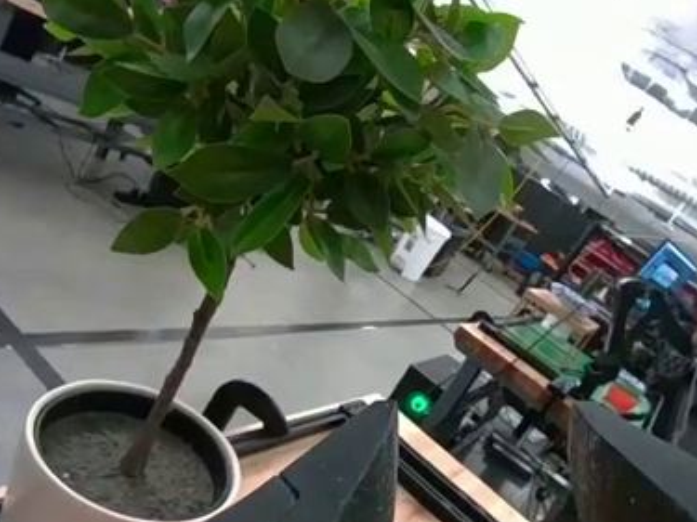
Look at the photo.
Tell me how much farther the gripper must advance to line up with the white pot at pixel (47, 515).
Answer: Approx. 17.5 cm.
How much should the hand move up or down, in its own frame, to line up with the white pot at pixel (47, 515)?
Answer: Down by 15.5 cm.
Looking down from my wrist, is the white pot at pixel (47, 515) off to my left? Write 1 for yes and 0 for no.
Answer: 1
